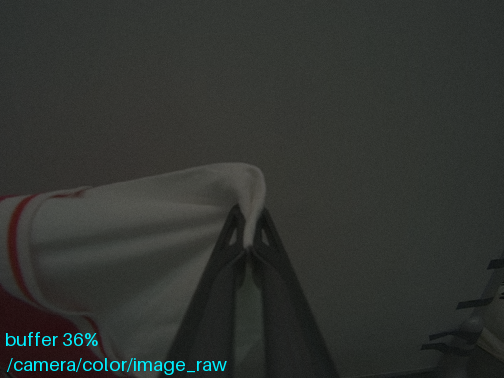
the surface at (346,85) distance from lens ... 25.0 cm
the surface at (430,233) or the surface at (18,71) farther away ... the surface at (430,233)
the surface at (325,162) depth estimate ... 28.6 cm
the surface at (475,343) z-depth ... 47.7 cm
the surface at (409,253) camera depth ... 36.1 cm
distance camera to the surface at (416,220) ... 33.4 cm
